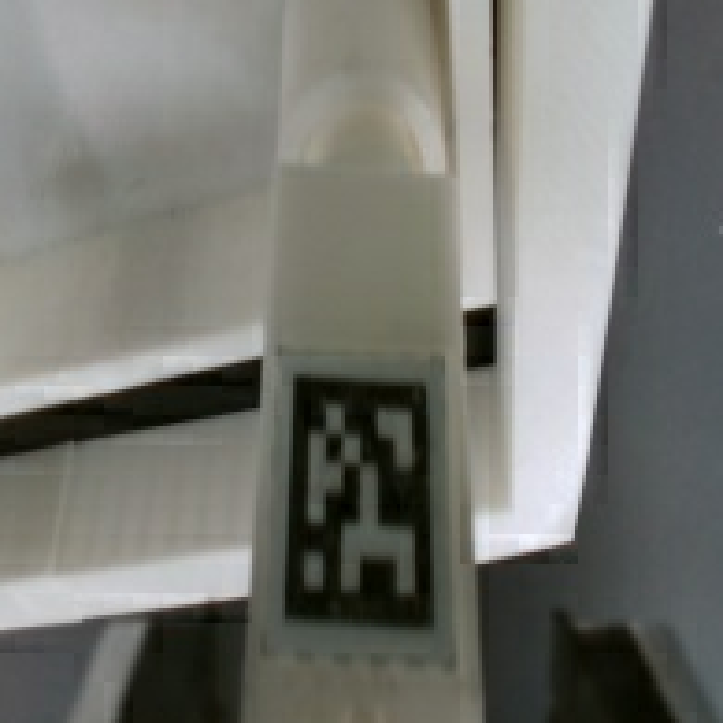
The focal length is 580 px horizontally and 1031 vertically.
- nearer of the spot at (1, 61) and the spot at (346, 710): spot at (346, 710)
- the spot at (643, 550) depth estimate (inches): 9.9
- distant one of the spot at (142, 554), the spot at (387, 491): spot at (142, 554)
